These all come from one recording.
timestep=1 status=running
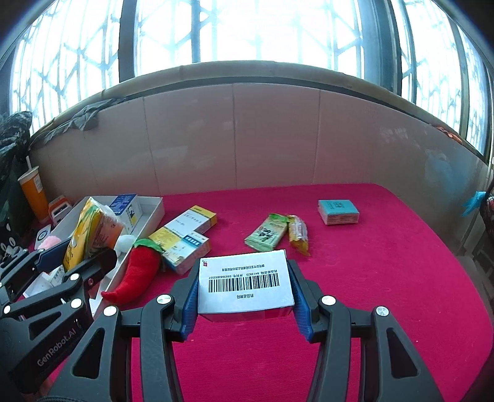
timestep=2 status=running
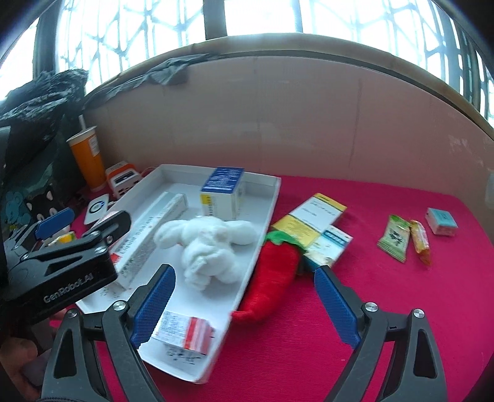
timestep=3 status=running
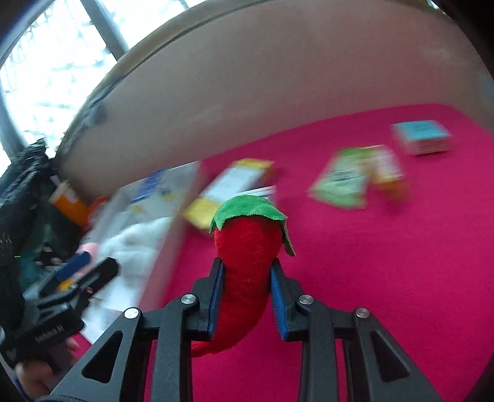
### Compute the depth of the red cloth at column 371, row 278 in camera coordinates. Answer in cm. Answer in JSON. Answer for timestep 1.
{"estimate_cm": 22.9}

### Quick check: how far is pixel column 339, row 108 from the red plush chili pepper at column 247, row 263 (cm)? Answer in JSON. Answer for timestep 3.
{"estimate_cm": 33.6}

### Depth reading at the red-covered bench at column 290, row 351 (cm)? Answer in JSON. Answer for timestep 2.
{"estimate_cm": 14.5}

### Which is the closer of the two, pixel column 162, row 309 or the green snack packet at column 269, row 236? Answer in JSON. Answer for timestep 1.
{"estimate": "pixel column 162, row 309"}

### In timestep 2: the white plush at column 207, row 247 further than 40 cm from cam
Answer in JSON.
{"estimate": false}

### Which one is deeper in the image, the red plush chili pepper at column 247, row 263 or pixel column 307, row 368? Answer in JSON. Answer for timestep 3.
{"estimate": "red plush chili pepper at column 247, row 263"}

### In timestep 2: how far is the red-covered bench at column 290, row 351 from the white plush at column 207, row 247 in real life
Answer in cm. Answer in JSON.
{"estimate_cm": 13.4}

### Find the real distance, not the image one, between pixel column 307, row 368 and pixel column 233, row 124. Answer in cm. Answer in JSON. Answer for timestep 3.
{"estimate_cm": 36.3}

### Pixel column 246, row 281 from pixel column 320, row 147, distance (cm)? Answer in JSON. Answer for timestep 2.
{"estimate_cm": 30.4}

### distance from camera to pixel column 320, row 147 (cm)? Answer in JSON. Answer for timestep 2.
{"estimate_cm": 34.7}

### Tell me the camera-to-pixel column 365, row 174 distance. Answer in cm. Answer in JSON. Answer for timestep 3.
{"estimate_cm": 17.4}

